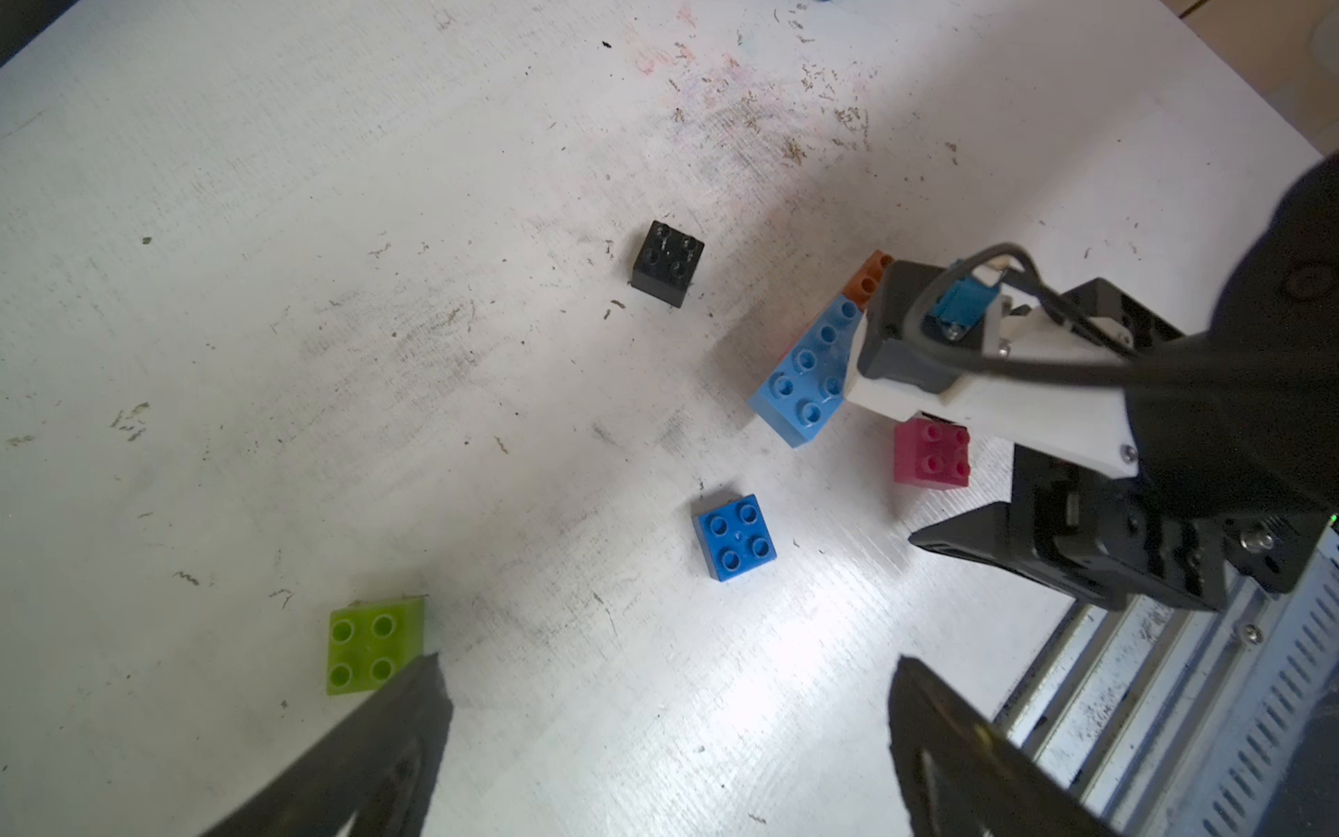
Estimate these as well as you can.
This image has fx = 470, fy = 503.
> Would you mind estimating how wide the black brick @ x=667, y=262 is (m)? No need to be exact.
Maybe 0.03 meters.
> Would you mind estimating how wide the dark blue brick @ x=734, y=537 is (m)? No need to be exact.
Maybe 0.03 meters.
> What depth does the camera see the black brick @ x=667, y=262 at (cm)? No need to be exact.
25 centimeters.
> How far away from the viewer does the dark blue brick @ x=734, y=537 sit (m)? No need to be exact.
I'd say 0.23 meters.
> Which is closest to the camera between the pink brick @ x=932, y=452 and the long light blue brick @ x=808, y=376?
The long light blue brick is in front.
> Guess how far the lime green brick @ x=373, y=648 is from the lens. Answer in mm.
Close to 196 millimeters.
